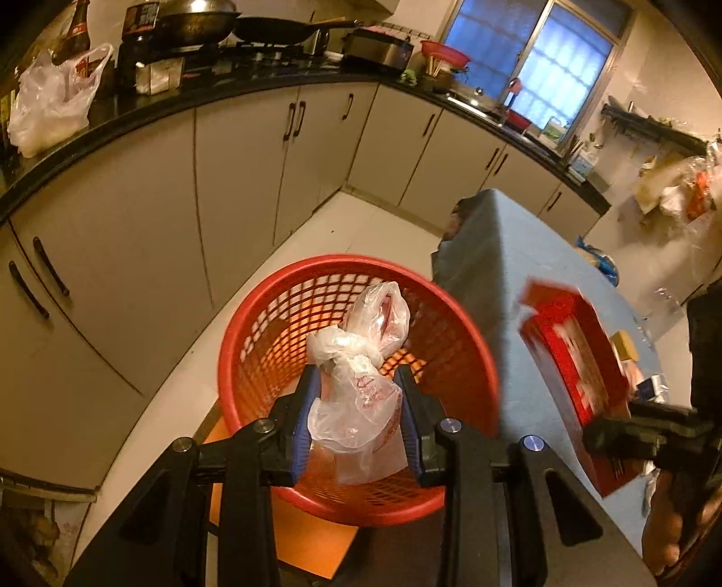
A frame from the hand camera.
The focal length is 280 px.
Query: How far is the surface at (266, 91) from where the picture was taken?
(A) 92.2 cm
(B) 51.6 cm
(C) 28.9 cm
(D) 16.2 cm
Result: B
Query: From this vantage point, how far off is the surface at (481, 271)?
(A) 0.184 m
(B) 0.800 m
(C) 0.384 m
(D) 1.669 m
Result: C
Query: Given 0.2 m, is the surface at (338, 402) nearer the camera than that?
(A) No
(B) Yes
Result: B
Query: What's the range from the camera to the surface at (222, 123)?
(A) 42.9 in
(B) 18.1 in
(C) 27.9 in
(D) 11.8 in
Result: B
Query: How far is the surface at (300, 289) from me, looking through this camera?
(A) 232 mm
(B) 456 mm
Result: A
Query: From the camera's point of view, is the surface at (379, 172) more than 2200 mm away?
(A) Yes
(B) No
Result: B
